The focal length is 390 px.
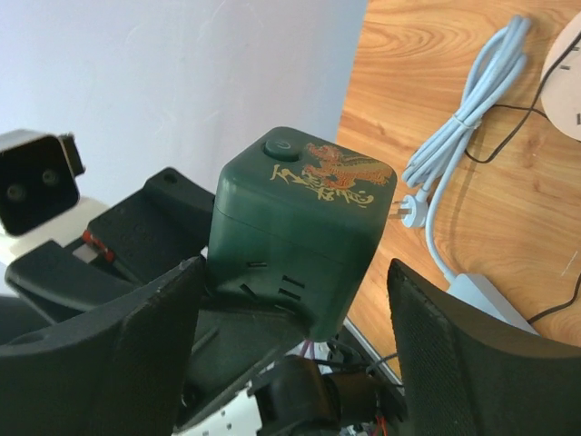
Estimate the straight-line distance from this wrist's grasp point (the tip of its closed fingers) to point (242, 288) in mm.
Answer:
21

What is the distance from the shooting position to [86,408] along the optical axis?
0.243 feet

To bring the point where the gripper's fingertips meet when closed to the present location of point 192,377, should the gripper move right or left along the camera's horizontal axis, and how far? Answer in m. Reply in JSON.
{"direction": "left", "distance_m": 0.042}

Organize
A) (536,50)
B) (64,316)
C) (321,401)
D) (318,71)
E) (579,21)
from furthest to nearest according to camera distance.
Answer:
(318,71), (321,401), (536,50), (579,21), (64,316)

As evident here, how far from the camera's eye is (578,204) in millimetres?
277

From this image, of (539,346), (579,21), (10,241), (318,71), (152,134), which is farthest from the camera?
(318,71)

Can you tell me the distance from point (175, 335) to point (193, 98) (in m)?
0.505

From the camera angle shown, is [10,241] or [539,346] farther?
[10,241]

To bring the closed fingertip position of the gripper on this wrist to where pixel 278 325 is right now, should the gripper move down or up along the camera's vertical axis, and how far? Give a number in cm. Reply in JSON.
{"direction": "down", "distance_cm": 1.9}

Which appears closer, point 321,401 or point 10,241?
point 10,241

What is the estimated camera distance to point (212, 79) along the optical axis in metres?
0.566

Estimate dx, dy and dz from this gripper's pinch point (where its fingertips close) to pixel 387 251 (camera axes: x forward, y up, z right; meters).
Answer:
(0.329, -0.022, 0.118)

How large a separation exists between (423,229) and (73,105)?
18.41 inches

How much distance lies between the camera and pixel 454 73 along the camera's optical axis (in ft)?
1.287

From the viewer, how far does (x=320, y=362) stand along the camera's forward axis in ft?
1.825

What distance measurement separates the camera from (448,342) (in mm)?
81

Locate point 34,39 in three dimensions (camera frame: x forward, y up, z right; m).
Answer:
(0.479, 0.214, -0.306)

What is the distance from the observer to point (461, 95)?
38.3 cm

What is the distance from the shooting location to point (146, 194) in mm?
226

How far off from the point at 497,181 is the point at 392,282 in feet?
0.859

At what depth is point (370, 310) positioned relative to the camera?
0.505 metres

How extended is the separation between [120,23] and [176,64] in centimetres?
8.0

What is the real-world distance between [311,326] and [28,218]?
151 mm

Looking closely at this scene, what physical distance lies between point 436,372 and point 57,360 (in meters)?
0.077

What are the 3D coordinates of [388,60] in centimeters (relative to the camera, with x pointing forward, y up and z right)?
(49.2, 20.2, 12.7)

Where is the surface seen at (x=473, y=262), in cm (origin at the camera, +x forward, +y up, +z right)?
(36.1, -4.2, 17.4)

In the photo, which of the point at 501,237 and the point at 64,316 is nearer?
the point at 64,316
